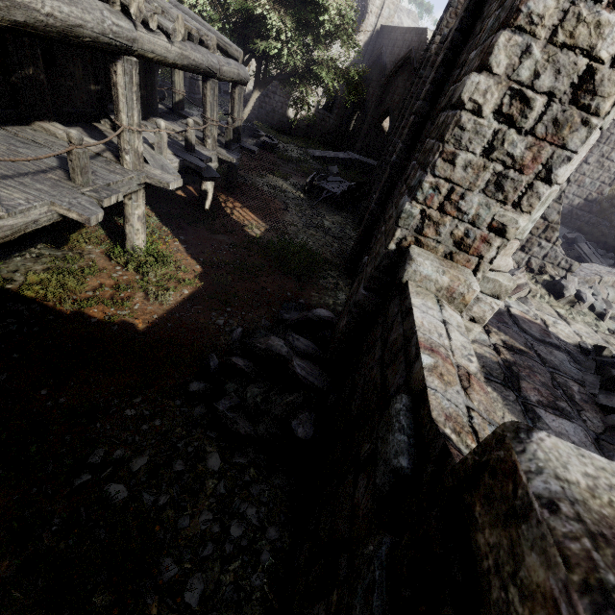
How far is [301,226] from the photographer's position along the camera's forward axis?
39.5ft

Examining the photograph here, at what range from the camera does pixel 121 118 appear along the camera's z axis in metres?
5.48

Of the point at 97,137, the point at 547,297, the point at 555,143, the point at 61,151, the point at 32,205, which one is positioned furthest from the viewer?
the point at 547,297

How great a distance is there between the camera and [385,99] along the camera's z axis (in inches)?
1017

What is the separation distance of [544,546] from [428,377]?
1602 millimetres

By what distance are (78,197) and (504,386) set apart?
6746 millimetres

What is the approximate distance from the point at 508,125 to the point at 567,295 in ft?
24.1

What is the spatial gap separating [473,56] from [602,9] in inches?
48.2

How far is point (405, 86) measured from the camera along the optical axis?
78.8 ft

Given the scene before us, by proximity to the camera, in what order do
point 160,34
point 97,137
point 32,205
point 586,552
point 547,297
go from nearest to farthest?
1. point 586,552
2. point 32,205
3. point 160,34
4. point 97,137
5. point 547,297

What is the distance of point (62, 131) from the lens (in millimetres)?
5961

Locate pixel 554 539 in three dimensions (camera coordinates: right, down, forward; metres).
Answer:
(0.47, 0.45, 0.59)

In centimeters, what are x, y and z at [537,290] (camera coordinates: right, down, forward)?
(623, -46, 833)

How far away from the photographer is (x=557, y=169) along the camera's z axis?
325cm

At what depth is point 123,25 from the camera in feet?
15.4

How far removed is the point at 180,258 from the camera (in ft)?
25.7

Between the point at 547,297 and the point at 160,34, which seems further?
the point at 547,297

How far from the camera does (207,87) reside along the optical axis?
8609 millimetres

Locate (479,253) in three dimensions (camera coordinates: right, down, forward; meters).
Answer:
(2.15, -0.68, 3.83)

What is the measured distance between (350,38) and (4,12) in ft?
52.5

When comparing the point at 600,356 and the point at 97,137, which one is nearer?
the point at 600,356

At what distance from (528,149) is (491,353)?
9.94ft
